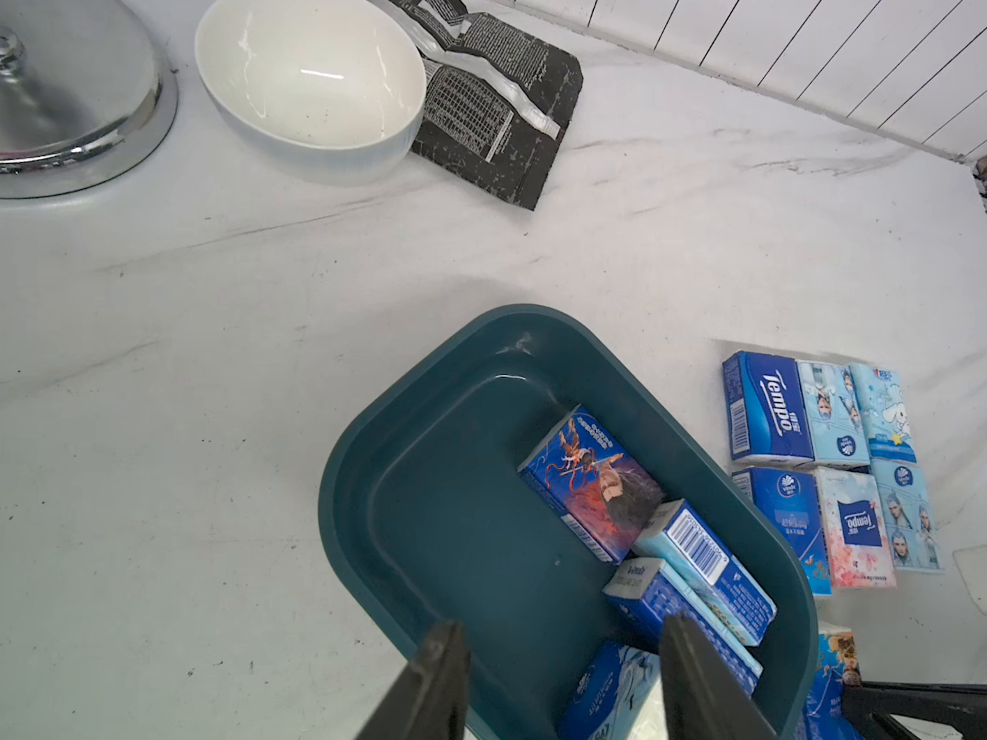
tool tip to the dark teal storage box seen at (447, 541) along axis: 0.129 m
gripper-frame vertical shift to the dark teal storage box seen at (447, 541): Down: 0.108 m
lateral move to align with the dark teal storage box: Left: 0.057 m
